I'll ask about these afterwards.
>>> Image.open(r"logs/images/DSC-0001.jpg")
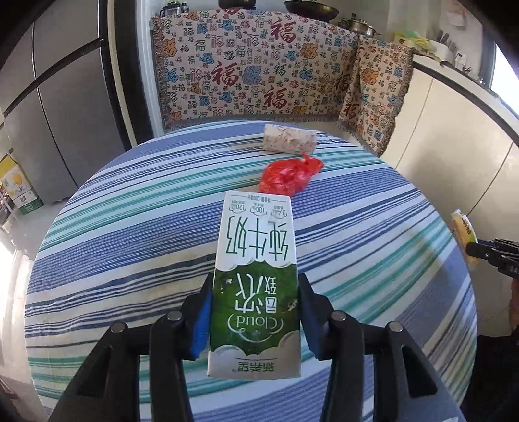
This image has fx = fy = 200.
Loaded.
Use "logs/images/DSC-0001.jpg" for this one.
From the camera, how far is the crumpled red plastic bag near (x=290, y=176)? 22.7 cm
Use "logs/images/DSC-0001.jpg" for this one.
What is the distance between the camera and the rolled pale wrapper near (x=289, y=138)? 27.2 cm
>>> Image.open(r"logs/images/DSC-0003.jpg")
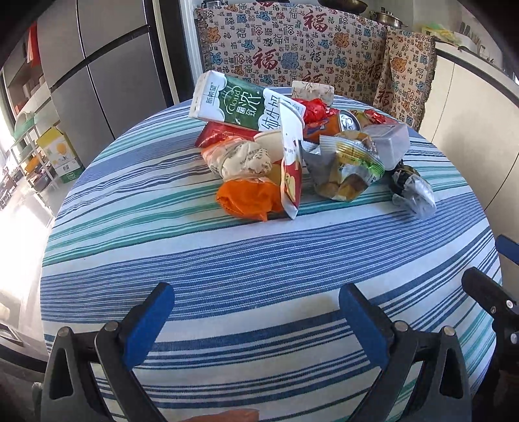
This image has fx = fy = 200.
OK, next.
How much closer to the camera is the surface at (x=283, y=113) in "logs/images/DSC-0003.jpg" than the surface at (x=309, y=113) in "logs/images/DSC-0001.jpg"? 80.7 cm
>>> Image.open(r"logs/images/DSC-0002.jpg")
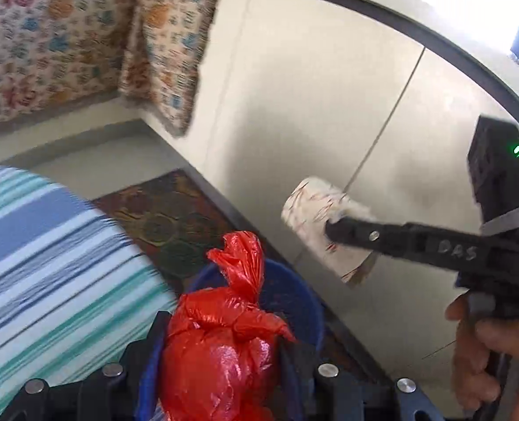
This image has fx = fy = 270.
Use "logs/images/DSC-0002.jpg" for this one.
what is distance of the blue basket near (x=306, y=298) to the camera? 50.9 cm
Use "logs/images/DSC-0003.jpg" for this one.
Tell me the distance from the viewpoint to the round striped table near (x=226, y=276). 13.0 cm
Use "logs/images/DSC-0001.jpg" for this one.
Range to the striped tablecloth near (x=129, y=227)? 20.3 cm
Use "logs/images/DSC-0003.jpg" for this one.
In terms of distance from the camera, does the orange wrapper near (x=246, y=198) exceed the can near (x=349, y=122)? No
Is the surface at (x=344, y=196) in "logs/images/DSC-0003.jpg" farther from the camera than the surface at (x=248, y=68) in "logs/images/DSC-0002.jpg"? No
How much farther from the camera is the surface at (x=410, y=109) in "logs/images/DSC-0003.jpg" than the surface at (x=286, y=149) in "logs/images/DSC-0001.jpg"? 34.9 cm
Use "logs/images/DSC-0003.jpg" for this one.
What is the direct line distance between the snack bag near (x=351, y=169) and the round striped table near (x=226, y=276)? 11.6 cm
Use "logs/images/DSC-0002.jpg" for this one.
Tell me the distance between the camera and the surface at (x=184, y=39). 65.5 cm
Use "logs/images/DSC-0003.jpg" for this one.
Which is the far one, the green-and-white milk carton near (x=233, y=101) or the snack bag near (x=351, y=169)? The green-and-white milk carton
